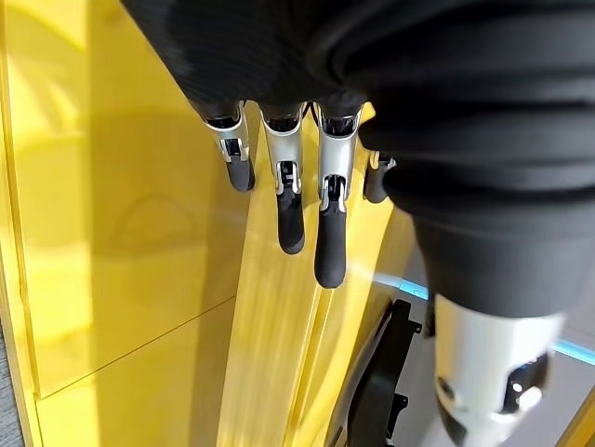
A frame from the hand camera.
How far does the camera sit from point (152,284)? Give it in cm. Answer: Roughly 36.6 centimetres
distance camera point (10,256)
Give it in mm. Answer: Roughly 248 millimetres
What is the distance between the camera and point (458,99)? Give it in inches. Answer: Roughly 1.8 inches
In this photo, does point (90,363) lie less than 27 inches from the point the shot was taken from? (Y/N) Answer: Y
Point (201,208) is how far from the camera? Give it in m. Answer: Roughly 0.397 metres
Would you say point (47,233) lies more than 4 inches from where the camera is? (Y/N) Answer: Y
